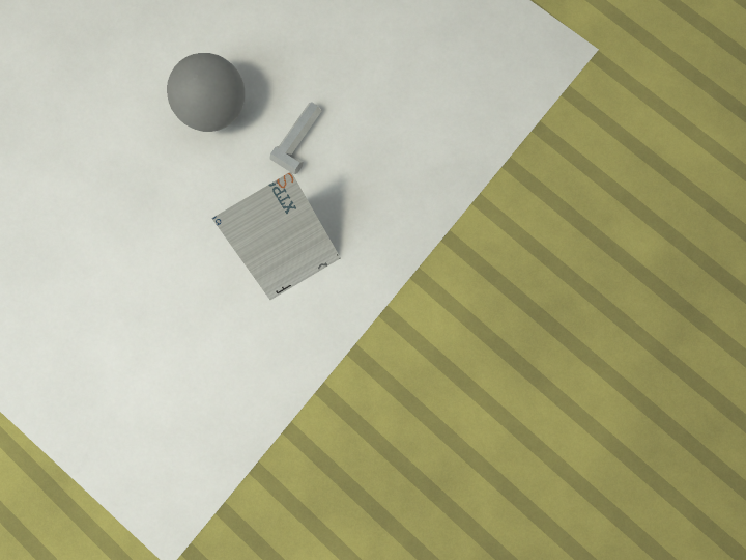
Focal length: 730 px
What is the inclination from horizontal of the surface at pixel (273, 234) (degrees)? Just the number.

53

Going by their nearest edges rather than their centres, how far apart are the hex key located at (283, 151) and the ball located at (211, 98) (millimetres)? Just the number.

28

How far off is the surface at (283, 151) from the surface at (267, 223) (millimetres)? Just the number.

60

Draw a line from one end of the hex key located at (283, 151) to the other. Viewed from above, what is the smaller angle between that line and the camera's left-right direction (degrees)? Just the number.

57

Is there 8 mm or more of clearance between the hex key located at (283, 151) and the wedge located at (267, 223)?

yes

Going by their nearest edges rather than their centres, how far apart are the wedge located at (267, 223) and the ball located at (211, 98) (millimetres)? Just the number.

58

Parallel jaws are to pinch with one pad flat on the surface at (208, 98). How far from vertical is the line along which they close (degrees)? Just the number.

36

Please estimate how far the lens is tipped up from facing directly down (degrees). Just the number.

10

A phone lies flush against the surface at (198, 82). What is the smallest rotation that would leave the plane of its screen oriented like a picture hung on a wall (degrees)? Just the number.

80

